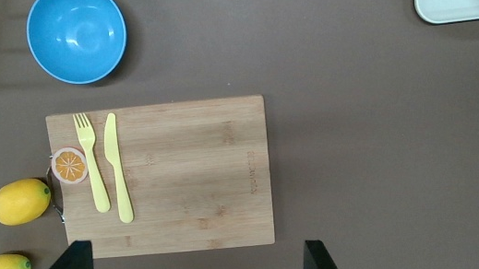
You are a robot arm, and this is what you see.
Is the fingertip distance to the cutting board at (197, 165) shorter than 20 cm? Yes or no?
No.
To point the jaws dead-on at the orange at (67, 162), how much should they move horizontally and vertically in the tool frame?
22.5 cm left, then 4.6 cm down.
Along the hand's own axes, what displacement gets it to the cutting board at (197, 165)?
2.8 cm left, then 5.0 cm down, then 37.9 cm forward.
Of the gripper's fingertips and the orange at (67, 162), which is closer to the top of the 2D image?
The orange at (67, 162).
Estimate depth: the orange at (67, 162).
About 54.4 cm.
